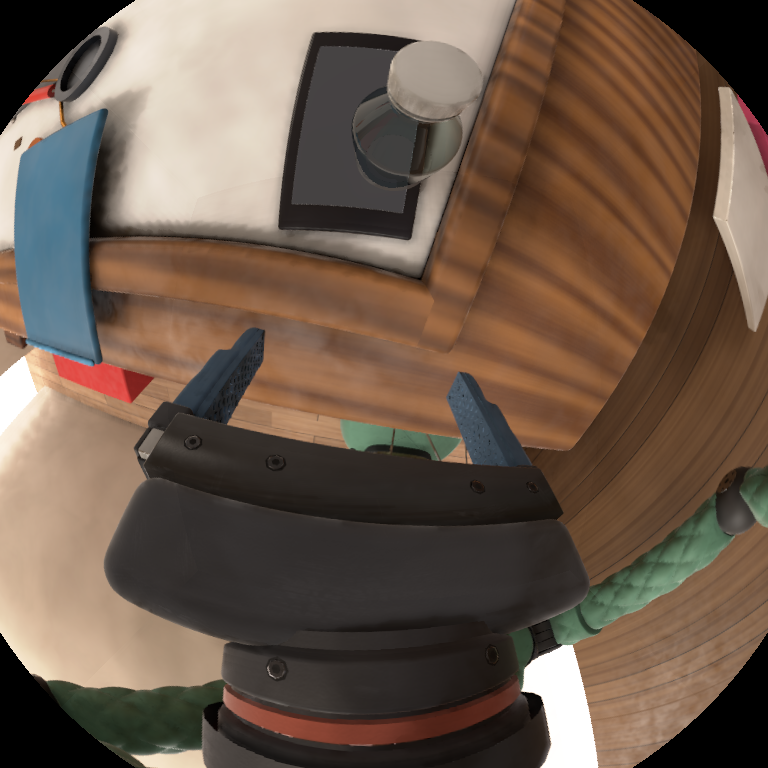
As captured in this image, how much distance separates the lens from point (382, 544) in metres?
0.05

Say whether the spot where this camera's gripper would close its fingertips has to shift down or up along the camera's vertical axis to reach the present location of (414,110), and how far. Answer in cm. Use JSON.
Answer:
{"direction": "up", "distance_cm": 6.8}

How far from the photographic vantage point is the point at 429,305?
194mm

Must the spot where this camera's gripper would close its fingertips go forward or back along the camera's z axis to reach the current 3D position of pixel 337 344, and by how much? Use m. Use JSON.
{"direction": "forward", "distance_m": 0.091}

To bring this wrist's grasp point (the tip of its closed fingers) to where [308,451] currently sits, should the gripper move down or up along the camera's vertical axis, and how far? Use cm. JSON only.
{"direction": "down", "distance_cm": 2.6}

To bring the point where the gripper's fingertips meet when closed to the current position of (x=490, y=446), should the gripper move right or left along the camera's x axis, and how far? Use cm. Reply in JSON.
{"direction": "right", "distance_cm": 5.9}

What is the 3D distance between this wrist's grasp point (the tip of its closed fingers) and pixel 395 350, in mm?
103

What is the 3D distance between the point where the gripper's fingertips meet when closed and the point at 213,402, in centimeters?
8.5

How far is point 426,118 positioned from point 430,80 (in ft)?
0.05

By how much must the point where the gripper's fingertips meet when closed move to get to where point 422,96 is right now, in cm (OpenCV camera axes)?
(2.2, -6.5, -10.9)

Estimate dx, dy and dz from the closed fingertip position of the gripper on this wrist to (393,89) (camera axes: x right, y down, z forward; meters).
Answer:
(0.015, -0.074, -0.106)

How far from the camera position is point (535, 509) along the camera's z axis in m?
0.06

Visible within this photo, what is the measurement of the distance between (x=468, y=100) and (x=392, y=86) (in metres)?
0.02

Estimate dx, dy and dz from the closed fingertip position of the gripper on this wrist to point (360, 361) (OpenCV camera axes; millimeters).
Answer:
(-9, -10, 103)

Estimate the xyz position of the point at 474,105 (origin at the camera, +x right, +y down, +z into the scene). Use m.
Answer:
(0.068, -0.210, 0.123)

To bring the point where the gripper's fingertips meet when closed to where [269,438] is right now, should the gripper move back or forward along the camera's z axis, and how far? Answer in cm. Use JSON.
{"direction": "back", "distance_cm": 9.1}

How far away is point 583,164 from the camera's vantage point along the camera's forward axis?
0.488ft

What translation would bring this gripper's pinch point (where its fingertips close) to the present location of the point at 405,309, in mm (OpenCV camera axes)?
(28, -44, 42)

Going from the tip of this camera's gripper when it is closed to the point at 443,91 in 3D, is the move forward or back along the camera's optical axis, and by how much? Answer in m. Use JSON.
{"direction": "back", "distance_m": 0.110}
